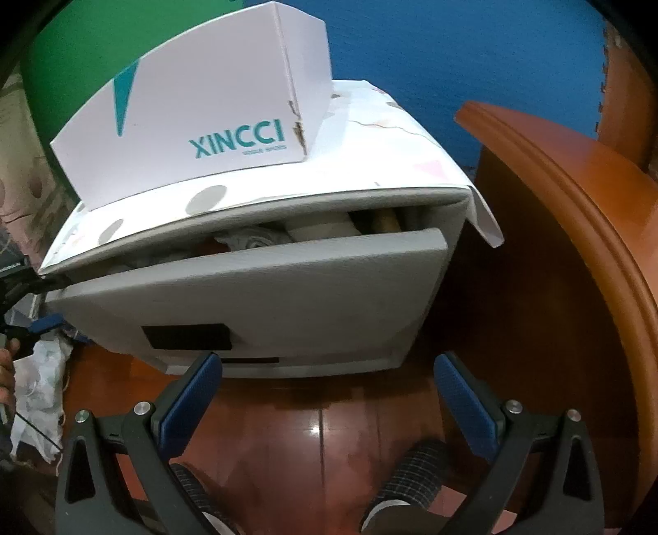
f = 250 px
<question>I'd like to know which is nearer the camera: the point at [327, 471] or the point at [510, 159].</question>
<answer>The point at [510, 159].</answer>
<question>How far is the point at [382, 456] from me, looking through this camera?</question>
<answer>40 cm.</answer>
<question>What distance separates the grey drawer located at [263, 296] from the point at [203, 190]?</question>
<answer>9 cm.</answer>
<question>How far is the grey drawer located at [263, 296] from me, looking through this camera?</question>
<answer>17 cm.</answer>
<question>Which is closer to where the photo was taken from, the point at [203, 190] or the point at [321, 105]?</question>
<answer>The point at [203, 190].</answer>
